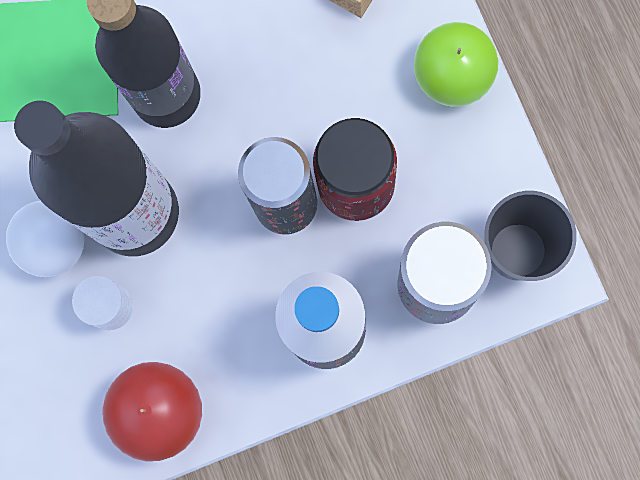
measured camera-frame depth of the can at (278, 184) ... 899 mm.
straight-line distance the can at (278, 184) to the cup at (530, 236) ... 238 mm.
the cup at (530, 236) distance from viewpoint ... 1016 mm.
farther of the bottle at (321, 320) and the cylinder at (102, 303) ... The cylinder.
